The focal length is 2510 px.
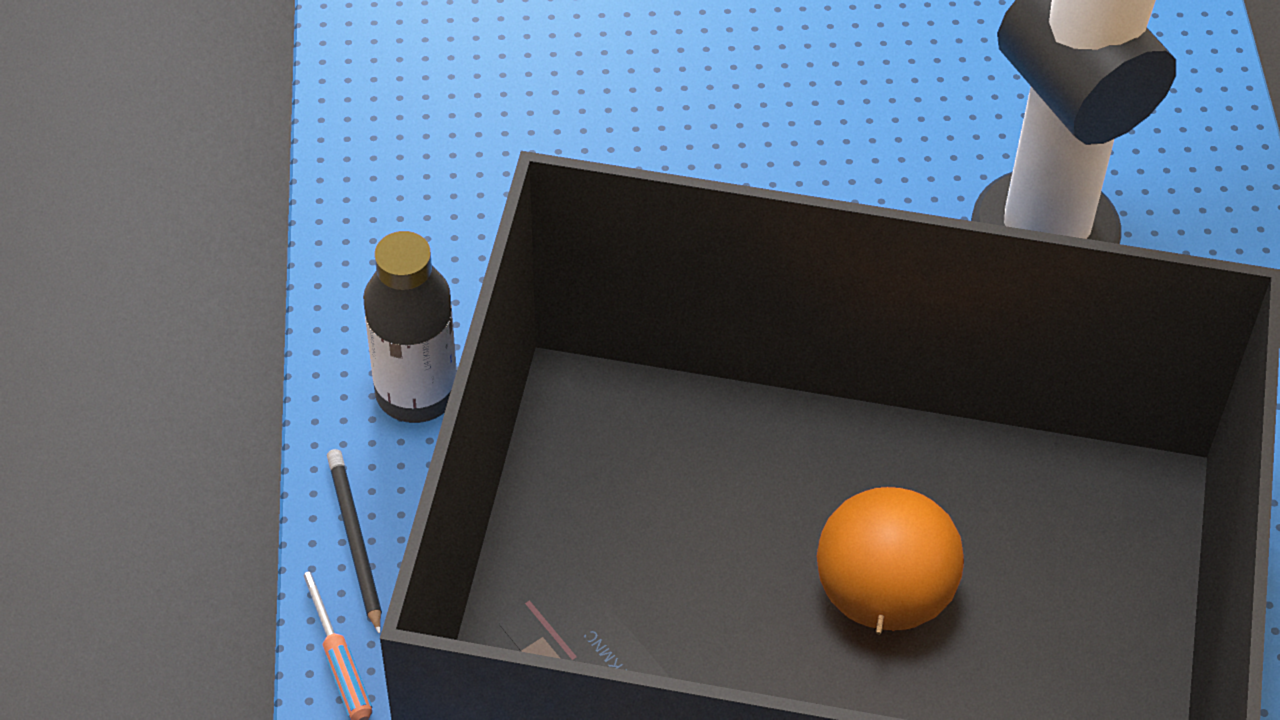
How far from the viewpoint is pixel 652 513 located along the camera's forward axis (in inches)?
54.78

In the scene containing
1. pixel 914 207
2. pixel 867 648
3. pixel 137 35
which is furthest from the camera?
pixel 137 35

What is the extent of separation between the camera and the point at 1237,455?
1.300 metres

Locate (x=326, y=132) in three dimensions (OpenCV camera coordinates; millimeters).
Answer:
(-194, -141, 1555)

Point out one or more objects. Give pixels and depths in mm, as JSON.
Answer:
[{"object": "bottle", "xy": [409, 330], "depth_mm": 1357}]

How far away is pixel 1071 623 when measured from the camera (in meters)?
1.354

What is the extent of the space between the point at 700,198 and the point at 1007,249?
16.2cm

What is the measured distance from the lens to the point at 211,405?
7.318ft

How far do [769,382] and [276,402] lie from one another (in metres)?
0.887

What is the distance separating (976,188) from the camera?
5.038ft

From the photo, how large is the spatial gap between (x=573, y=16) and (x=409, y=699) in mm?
571

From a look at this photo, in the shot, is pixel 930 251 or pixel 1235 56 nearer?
pixel 930 251

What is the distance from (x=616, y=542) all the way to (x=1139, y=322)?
0.307 m

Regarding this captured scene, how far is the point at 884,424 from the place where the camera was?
1.429 metres

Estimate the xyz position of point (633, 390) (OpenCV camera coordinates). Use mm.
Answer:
(-4, 18, 1440)

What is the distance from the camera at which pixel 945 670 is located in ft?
4.384

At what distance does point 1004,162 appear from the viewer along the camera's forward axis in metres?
1.548

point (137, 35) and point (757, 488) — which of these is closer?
point (757, 488)
